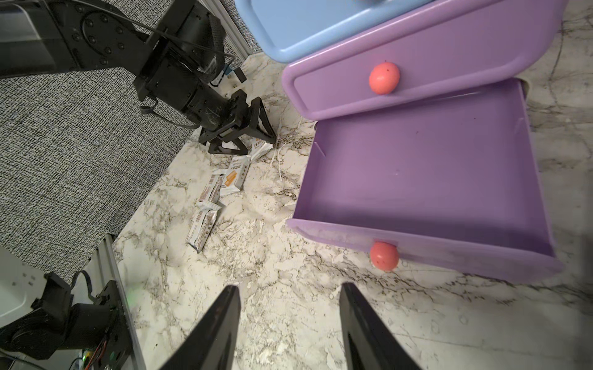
Find the distance between the spot at pixel x=314, y=345 and the camera. Reply in plain English.

The distance from the camera to the spot at pixel x=314, y=345 is 0.215 m.

how far away is the spot at pixel x=327, y=299 from the spot at pixel x=205, y=248
Reply in plain English.

The real-world distance between the spot at pixel x=205, y=248 and the spot at pixel x=327, y=299 is approximately 0.243 m.

Please tell me the depth of the spot at pixel x=386, y=317 as seen from the camera. Reply in plain English.

From the viewpoint of this photo, the spot at pixel x=386, y=317 is 0.196 m away.

Please identify which of the spot at pixel x=205, y=248 and the spot at pixel x=414, y=88 is nearest the camera. Reply in plain English.

Measured from the camera, the closer of the spot at pixel x=205, y=248 and the spot at pixel x=414, y=88 is the spot at pixel x=414, y=88.

Depth estimate for the spot at pixel x=42, y=175, please. Reply in plain English.

The spot at pixel x=42, y=175 sits 0.511 m from the camera.

Between the spot at pixel x=391, y=49 and the spot at pixel x=327, y=299, which is at greater depth? Reply in plain English.

In this photo, of the spot at pixel x=391, y=49 and the spot at pixel x=327, y=299, the more distant one is the spot at pixel x=327, y=299.

Quick check: how far is the spot at pixel x=391, y=49 from the spot at pixel x=42, y=175? Reply in plain English.

The estimated distance from the spot at pixel x=42, y=175 to the spot at pixel x=391, y=49 is 0.777 m.

